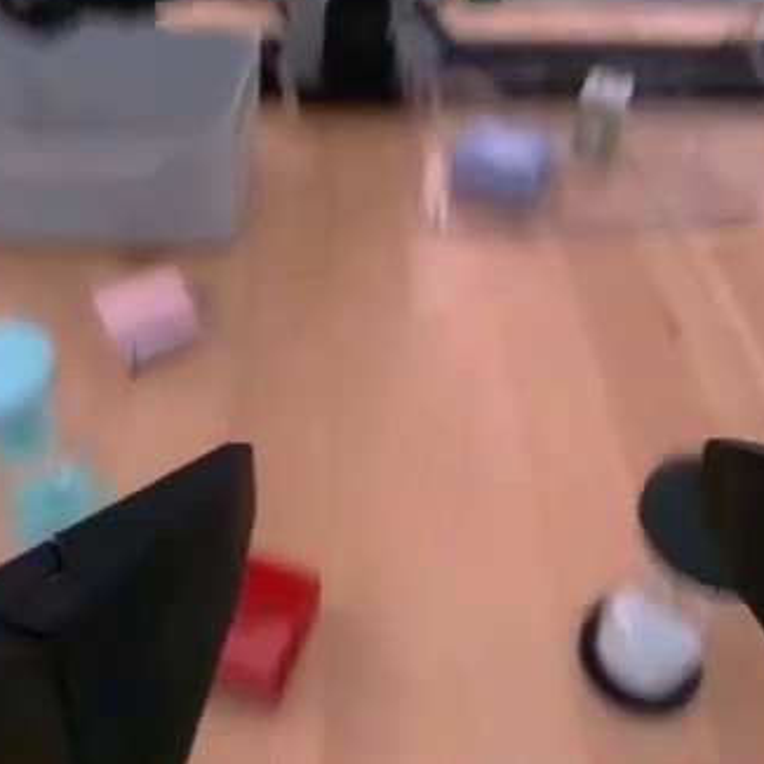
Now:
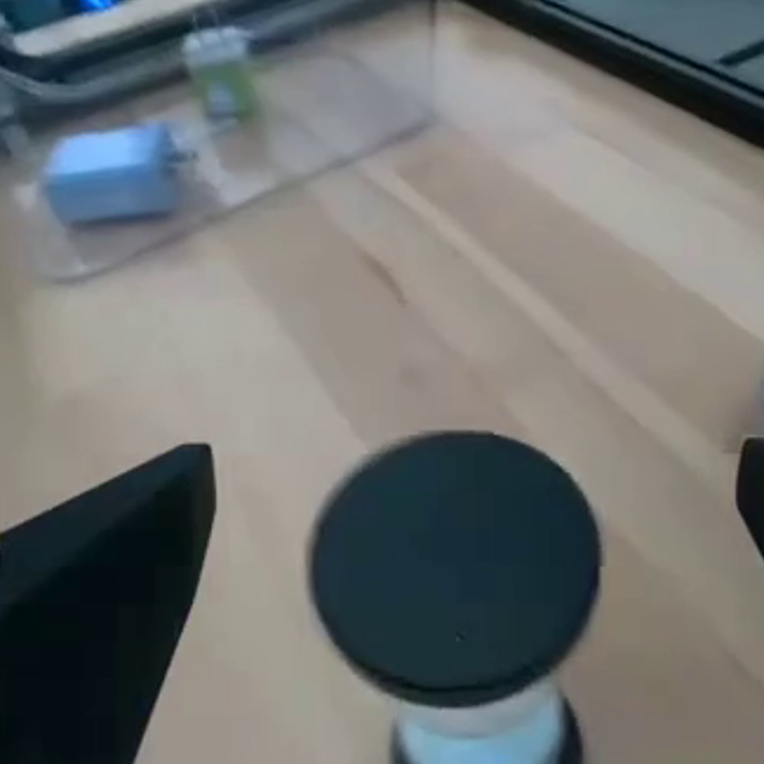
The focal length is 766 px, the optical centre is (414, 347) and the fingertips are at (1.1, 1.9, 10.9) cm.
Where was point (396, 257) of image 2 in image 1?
[685, 317]
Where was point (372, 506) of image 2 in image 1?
[669, 491]
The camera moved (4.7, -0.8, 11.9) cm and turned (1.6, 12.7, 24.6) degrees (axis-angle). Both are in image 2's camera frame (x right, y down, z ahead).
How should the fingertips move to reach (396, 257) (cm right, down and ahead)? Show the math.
Match in image 1: (685, 317)
Lens distortion: small
Without the rotation = (685, 317) rotated by (-1.6, -12.7, -24.6) degrees = (479, 269)
Disparity in x = 479 - 396 = 83 px
Pixels from centre = 479 - 414 = 65 px
Depth = (focal length × move right - pixels from centre × move ahead) / disparity = (766 × 4.7 - 65 × 11.9) / 83 = (3600.2 - 773.5) / 83 = 2826.7 / 83 = 34.1 cm
Right of the camera = (x - centre x) × depth / focal length = (396 - 414) × 34.1 / 766 = -0.8 cm
Down from the camera = (y - centre y) × depth / focal length = (257 - 347) × 34.1 / 766 = -4.0 cm
From the fingertips = (right, down, depth) - fingertips = (-0.8, -4.0, 34.1) - (1.1, 1.9, 10.9) = (-1.9, -5.9, 23.2) cm
Between the fingers? no
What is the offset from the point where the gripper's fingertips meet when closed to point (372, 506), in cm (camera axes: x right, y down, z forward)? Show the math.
Match in image 1: (669, 491)
Lens distortion: small
Without the rotation = (669, 491) rotated by (-1.6, -12.7, -24.6) degrees = (535, 426)
Disparity in x = 535 - 372 = 163 px
Pixels from centre = 535 - 414 = 121 px
Depth = (focal length × move right - pixels from centre × move ahead) / disparity = (766 × 4.7 - 121 × 11.9) / 163 = (3600.2 - 1439.9) / 163 = 2160.3 / 163 = 13.3 cm
Right of the camera = (x - centre x) × depth / focal length = (372 - 414) × 13.3 / 766 = -0.7 cm
Down from the camera = (y - centre y) × depth / focal length = (506 - 347) × 13.3 / 766 = 2.8 cm
From the fingertips = (right, down, depth) - fingertips = (-0.7, 2.8, 13.3) - (1.1, 1.9, 10.9) = (-1.8, 0.9, 2.4) cm
Between the fingers? no
